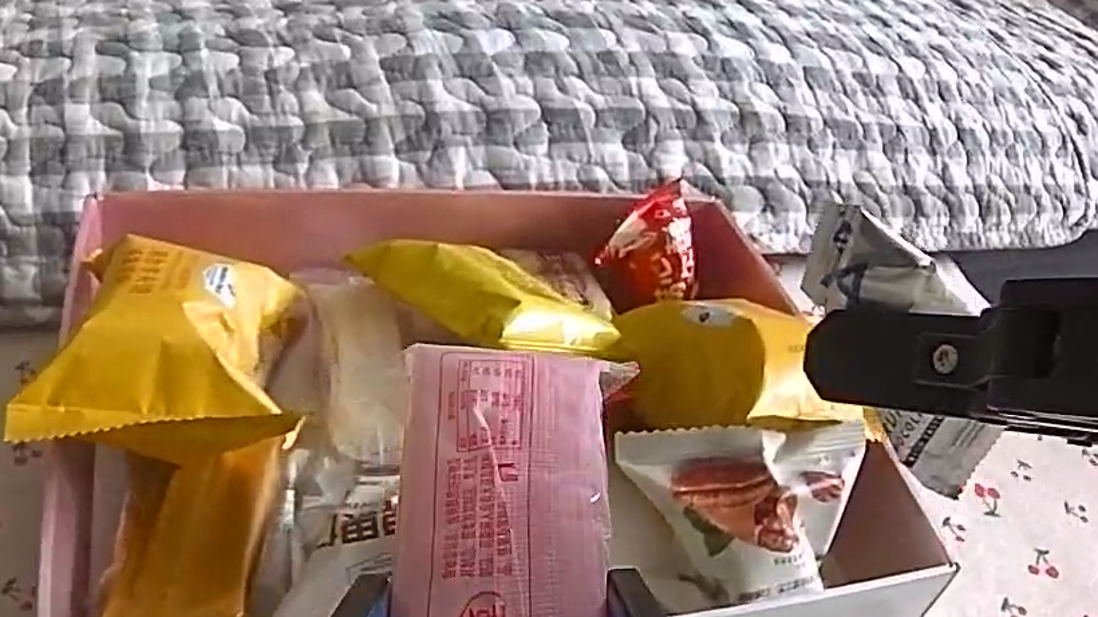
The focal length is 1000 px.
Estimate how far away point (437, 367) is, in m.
0.157
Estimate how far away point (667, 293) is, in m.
0.380
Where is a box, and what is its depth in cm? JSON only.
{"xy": [887, 550], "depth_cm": 29.7}
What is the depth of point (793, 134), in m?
0.463
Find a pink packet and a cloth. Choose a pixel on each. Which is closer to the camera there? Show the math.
Pink packet: pixel (500, 580), depth ≈ 13.3 cm
Cloth: pixel (52, 36), depth ≈ 40.8 cm
Depths: 13.3 < 40.8
Closer to the camera: pink packet
